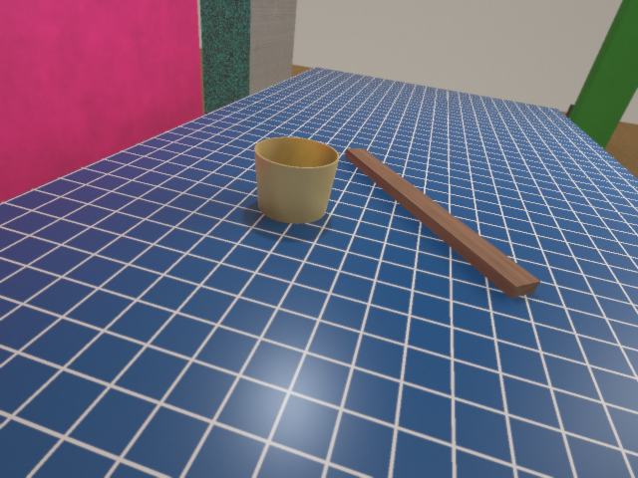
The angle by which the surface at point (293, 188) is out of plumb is 5°.
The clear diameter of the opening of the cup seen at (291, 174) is 2.5 in.
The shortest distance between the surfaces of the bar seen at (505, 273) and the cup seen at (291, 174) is 2.7 in.
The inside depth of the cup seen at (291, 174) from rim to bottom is 1.8 in.
